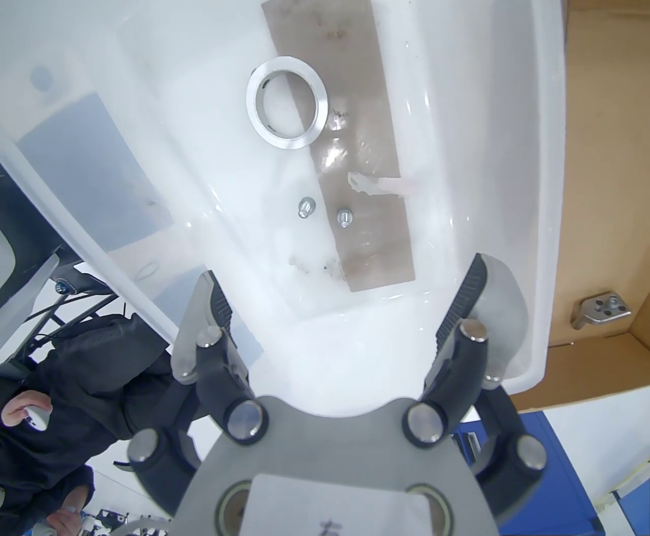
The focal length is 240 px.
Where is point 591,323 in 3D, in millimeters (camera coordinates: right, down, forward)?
(250, 65, 230)

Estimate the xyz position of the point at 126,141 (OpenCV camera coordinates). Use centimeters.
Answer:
(-15.1, -8.3, 16.2)

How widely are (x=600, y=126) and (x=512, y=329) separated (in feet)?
0.585

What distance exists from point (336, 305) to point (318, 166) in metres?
0.136

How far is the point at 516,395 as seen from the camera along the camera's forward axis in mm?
240

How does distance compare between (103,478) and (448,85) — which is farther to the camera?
(103,478)

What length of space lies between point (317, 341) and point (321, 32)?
26.8cm

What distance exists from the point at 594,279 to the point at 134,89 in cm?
41.0

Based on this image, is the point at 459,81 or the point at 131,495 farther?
the point at 131,495

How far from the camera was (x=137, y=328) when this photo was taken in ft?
2.099

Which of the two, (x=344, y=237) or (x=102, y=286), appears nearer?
(x=344, y=237)

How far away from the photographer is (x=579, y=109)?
14.9 cm

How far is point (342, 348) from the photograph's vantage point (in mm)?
283

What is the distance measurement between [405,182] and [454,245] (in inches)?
2.85

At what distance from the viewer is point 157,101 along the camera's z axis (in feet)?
0.494

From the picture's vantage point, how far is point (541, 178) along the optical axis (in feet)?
0.295

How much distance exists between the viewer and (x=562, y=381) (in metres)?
0.242

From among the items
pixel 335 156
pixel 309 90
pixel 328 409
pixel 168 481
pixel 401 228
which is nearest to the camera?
pixel 168 481

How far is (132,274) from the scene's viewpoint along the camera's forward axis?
0.366 feet

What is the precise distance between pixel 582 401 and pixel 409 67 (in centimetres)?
33.3

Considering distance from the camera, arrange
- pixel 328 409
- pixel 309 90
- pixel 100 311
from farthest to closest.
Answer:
pixel 100 311, pixel 328 409, pixel 309 90

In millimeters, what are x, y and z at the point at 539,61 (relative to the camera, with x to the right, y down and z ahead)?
(64, -63, 73)

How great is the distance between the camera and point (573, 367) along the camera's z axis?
0.823 feet
